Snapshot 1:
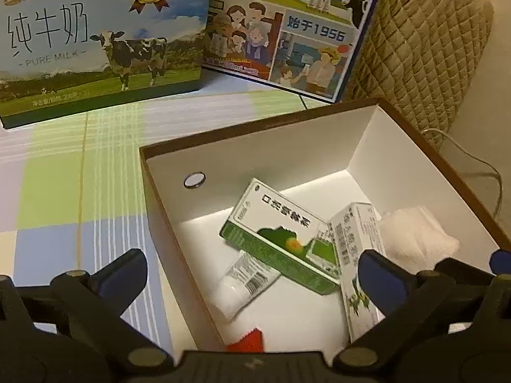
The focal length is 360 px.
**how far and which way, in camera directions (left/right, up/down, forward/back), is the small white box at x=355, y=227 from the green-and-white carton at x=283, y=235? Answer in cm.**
right 6.0, up 0.9, back 1.6

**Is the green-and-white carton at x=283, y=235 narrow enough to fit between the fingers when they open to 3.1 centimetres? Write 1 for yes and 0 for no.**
0

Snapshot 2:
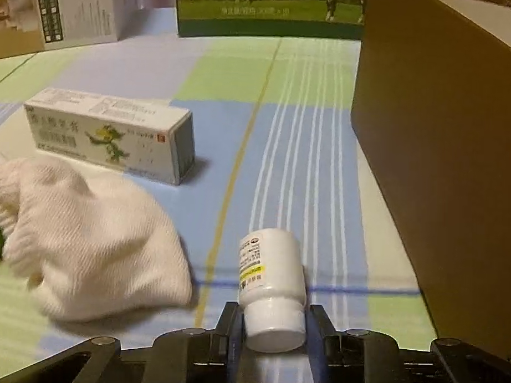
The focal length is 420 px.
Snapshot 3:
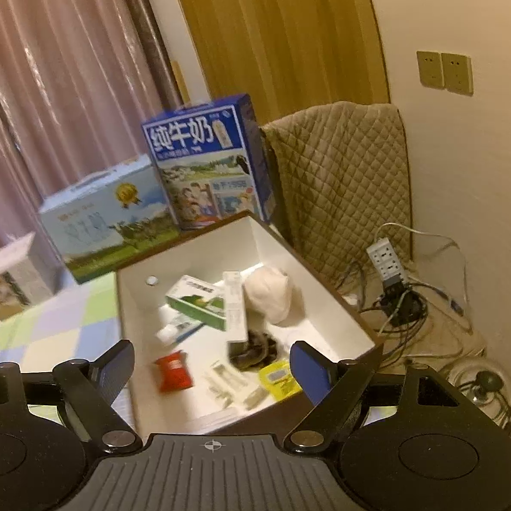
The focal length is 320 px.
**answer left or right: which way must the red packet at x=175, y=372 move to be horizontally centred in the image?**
right

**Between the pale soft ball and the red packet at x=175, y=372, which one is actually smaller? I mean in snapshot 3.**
red packet

